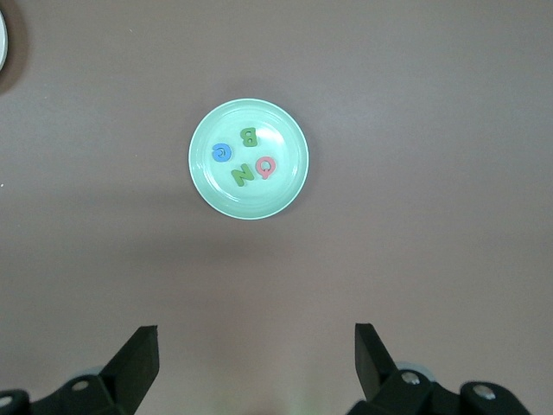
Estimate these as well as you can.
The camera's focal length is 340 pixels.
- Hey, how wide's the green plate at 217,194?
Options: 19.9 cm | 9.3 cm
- 19.9 cm
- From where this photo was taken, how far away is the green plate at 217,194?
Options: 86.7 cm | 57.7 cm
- 57.7 cm
